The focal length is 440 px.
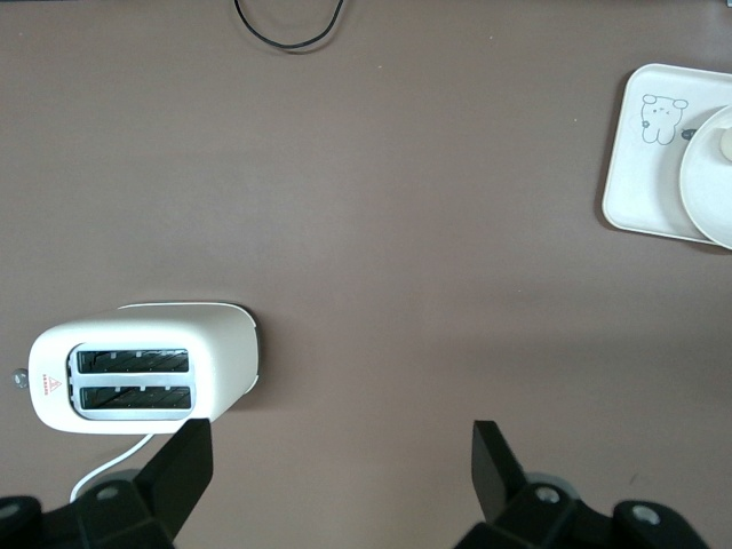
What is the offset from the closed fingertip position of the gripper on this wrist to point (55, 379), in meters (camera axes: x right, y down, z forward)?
(-0.333, 0.047, 0.316)

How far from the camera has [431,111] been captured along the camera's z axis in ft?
1.992

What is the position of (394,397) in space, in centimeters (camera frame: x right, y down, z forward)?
(3.5, 16.7, 62.8)

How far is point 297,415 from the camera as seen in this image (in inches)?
24.99

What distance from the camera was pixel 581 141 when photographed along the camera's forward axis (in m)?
0.601

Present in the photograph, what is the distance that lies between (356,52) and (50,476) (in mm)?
759

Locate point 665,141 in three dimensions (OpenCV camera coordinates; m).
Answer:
(0.399, -0.187, 0.593)

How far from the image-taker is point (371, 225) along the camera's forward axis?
61.8 centimetres

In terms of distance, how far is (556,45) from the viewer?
59.6cm

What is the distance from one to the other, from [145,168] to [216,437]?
399mm

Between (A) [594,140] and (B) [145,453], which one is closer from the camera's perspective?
(A) [594,140]

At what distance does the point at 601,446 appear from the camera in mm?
620

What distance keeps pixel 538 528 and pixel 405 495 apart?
1.975 ft

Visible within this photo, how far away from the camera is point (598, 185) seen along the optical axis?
0.603 metres

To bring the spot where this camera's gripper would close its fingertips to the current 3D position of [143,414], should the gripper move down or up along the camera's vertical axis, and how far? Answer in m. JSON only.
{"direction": "down", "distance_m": 0.088}

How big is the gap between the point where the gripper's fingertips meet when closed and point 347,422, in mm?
490

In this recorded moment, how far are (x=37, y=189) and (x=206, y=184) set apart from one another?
24.9cm

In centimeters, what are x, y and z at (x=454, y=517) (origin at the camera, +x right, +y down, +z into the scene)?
(12.2, 34.2, 63.3)

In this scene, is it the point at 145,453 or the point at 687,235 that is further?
the point at 145,453

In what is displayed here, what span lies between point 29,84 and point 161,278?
33.4 cm

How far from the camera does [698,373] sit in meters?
0.609

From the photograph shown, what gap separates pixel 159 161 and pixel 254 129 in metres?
0.144

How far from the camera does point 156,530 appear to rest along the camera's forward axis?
0.085m

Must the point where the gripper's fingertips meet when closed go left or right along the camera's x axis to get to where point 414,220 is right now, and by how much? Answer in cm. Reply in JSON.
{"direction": "right", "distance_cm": 7.3}
